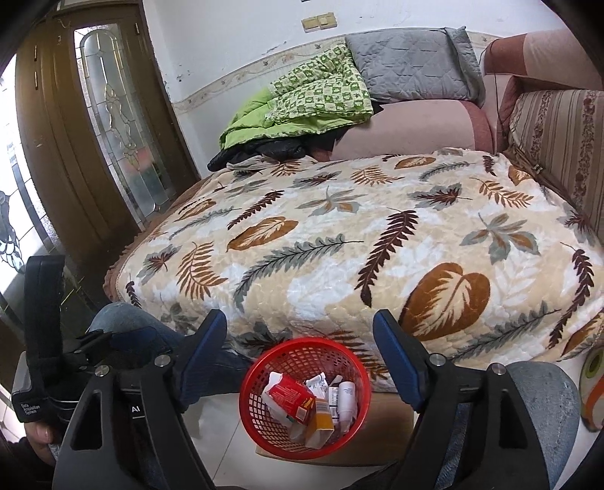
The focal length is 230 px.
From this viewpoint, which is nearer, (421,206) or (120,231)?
(421,206)

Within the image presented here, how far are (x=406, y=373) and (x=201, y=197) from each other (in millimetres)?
952

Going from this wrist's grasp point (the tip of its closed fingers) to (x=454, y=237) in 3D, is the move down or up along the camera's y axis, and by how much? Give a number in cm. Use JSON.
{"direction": "up", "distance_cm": 5.9}

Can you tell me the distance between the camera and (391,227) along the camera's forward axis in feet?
1.304

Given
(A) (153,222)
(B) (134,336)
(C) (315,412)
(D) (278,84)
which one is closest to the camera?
(B) (134,336)

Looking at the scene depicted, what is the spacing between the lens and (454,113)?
0.656 metres

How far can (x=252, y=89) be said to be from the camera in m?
1.063

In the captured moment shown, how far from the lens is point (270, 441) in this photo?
26.1 centimetres

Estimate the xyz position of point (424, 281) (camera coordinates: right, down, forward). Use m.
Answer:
(0.173, 0.043, 0.292)

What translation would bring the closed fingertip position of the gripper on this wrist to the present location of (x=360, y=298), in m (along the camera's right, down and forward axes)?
(0.082, 0.030, 0.182)

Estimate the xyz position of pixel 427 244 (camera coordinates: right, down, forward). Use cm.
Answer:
(20.5, -1.0, 33.8)

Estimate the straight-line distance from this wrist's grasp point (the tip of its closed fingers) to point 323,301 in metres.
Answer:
0.207

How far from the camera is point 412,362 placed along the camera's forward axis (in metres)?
0.082

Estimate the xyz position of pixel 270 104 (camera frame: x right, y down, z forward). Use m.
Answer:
(-0.149, -0.706, 0.958)

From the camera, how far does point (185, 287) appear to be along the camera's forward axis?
44.2 centimetres

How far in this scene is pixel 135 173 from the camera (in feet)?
3.282

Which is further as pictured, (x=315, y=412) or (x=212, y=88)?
(x=212, y=88)

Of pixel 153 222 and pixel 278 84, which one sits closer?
pixel 153 222

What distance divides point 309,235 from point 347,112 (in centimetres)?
61.9

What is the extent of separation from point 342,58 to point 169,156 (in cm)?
114.8

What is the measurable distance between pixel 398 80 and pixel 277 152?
2.014 feet

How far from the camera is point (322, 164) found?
84.3cm

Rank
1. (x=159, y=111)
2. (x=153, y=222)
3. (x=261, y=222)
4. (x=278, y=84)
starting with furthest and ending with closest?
1. (x=159, y=111)
2. (x=278, y=84)
3. (x=153, y=222)
4. (x=261, y=222)

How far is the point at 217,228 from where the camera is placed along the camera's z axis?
57.2 cm

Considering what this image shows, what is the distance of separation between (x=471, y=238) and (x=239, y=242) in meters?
0.455

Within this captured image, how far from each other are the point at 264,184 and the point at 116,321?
672 mm

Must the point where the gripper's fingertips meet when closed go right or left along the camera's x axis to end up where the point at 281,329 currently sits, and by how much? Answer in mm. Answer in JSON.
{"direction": "left", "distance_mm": 33}
